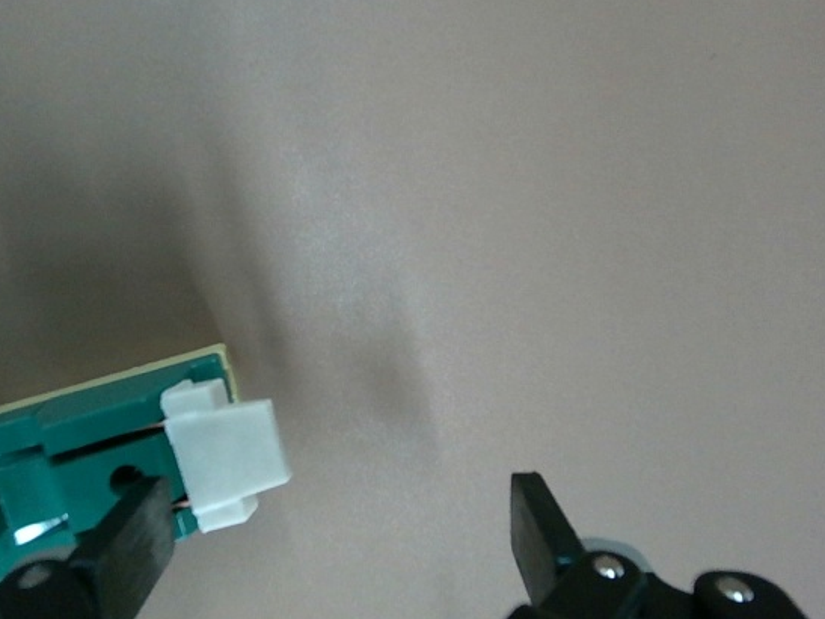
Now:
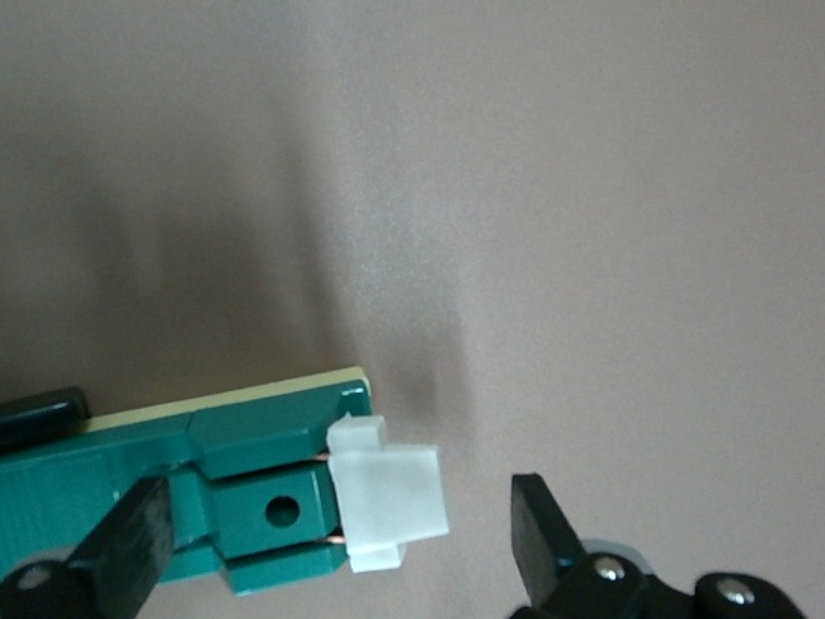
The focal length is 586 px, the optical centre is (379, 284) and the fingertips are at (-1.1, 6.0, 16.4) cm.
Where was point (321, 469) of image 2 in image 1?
[162, 436]
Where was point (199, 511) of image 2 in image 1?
[48, 491]
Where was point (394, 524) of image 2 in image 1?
[235, 479]
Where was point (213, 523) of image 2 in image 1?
[60, 500]
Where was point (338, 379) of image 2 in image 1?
[195, 356]
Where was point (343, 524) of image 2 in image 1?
[186, 486]
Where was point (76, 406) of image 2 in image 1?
out of view
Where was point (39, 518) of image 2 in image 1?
out of view
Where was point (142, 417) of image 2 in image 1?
out of view
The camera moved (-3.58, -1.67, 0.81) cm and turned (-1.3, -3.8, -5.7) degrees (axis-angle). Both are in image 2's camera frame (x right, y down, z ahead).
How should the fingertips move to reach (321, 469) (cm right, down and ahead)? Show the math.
In image 1: (162, 436)
Lens distortion: small
Corrected for the turn = (162, 436) rotated by (1.3, 3.8, 5.7) degrees = (193, 399)
Parallax in x = 193 − 321 = -128 px
Pixels from centre = 193 − 379 = -186 px
Depth = (focal length × move right − pixels from centre × move ahead) / parallax = (586 × (-3.58) − (-186) × 0.81) / (-128) = (-2097.88 − (-150.66)) / (-128) = -1947.22 / (-128) = 15.2 cm
Right of the camera = (x − centre x) × depth / focal length = (321 − 379) × 15.2 / 586 = -1.5 cm
Down from the camera = (y − centre y) × depth / focal length = (469 − 284) × 15.2 / 586 = 4.8 cm
From the fingertips = (right, down, depth) − fingertips = (-1.5, 4.8, 15.2) − (-1.1, 6.0, 16.4) = (-0.4, -1.2, -1.2) cm
Between the fingers? maybe
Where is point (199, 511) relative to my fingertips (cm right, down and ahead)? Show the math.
In image 1: (48, 491)
Lens distortion: small
Corrected for the turn = (48, 491) rotated by (1.3, 3.8, 5.7) degrees = (82, 439)
Parallax in x = 82 − 199 = -117 px
Pixels from centre = 82 − 379 = -297 px
Depth = (focal length × move right − pixels from centre × move ahead) / parallax = (586 × (-3.58) − (-297) × 0.81) / (-117) = (-2097.88 − (-240.57)) / (-117) = -1857.31 / (-117) = 15.9 cm
Right of the camera = (x − centre x) × depth / focal length = (199 − 379) × 15.9 / 586 = -4.9 cm
Down from the camera = (y − centre y) × depth / focal length = (511 − 284) × 15.9 / 586 = 6.2 cm
From the fingertips = (right, down, depth) − fingertips = (-4.9, 6.2, 15.9) − (-1.1, 6.0, 16.4) = (-3.8, 0.2, -0.5) cm
Between the fingers? maybe
